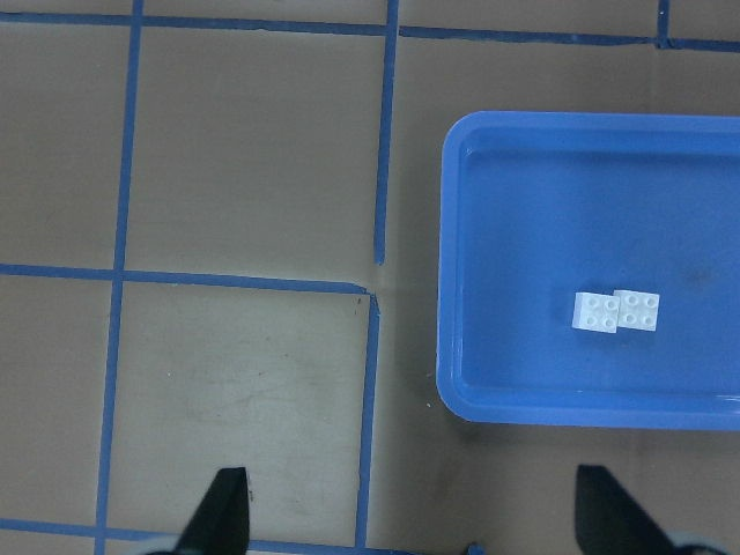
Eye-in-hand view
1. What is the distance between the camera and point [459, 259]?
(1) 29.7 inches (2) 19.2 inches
2
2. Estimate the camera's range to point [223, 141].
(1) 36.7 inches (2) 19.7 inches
2
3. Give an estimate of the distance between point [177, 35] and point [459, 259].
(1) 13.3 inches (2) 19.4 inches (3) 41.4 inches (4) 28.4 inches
1
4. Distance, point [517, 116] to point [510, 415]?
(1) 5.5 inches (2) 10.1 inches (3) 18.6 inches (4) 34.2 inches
2
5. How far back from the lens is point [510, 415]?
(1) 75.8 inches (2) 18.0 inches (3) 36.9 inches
2
